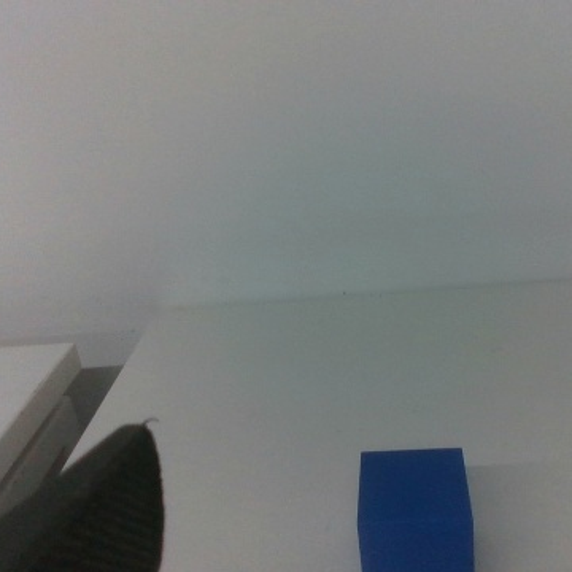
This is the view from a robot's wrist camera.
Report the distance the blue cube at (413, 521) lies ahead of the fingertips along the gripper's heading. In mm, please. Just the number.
155
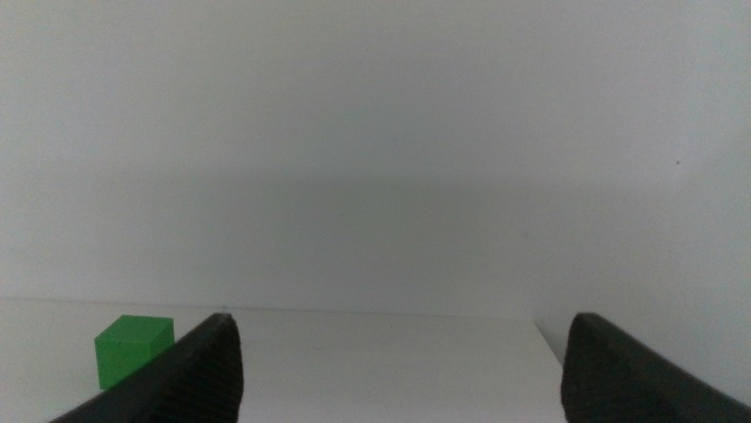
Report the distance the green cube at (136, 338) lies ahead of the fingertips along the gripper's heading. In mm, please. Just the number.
307
